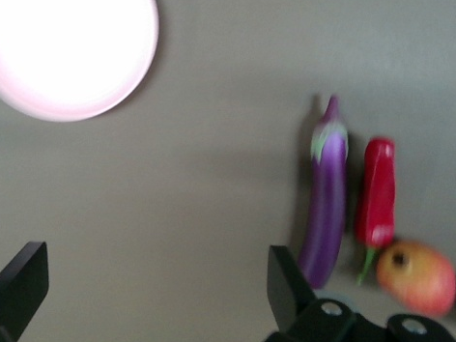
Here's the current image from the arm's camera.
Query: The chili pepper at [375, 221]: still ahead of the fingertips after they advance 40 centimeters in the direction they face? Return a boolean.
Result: false
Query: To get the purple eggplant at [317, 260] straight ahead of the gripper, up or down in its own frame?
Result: Move down.
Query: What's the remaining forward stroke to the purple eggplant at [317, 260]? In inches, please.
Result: Roughly 9.7 inches.
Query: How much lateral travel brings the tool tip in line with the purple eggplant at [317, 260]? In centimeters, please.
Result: About 16.3 centimeters to the right.
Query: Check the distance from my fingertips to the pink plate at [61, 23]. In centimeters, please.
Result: 32.5 centimeters.
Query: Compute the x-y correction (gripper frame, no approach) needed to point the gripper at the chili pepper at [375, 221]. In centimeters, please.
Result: It's 22.4 centimeters to the right and 6.6 centimeters down.
